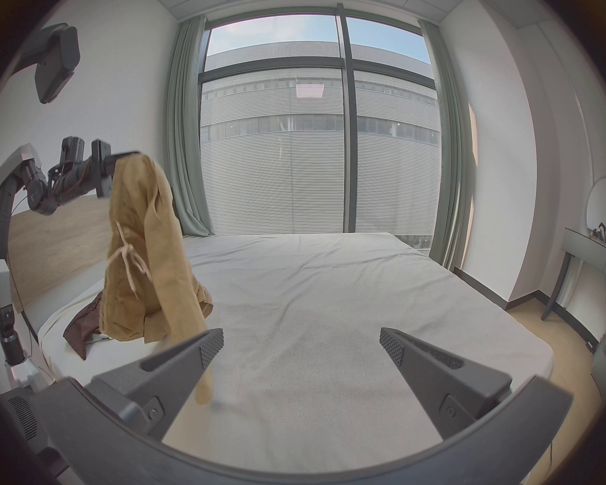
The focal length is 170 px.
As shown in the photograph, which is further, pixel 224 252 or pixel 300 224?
pixel 300 224

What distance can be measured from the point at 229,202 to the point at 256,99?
3.337ft

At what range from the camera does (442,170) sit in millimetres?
1230

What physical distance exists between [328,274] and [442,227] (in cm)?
140.2

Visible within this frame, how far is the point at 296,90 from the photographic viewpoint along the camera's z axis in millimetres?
1244

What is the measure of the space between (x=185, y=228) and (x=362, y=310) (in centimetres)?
157.1

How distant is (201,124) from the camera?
128.3 cm

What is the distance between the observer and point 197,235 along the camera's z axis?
1.394 m

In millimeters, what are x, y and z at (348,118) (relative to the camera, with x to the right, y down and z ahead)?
(390, -1052, 1226)

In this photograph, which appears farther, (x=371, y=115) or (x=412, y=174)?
(x=412, y=174)

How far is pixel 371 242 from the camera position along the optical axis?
1.218 meters

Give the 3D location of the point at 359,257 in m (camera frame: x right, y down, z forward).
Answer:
(0.321, 0.082, 0.935)

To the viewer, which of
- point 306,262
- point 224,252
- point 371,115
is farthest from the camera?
point 371,115

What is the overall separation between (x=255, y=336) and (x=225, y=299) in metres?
0.221

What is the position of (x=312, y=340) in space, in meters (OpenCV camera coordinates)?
(0.026, 0.251, 0.398)

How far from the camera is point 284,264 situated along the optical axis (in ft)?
2.805

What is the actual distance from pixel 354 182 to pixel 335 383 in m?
1.402

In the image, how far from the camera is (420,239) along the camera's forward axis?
1543 mm

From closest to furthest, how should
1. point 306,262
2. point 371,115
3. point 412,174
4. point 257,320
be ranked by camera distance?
point 257,320, point 306,262, point 371,115, point 412,174

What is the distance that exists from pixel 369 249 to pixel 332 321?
71.2 centimetres

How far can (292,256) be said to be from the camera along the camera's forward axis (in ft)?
3.141

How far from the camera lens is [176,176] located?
3.953ft
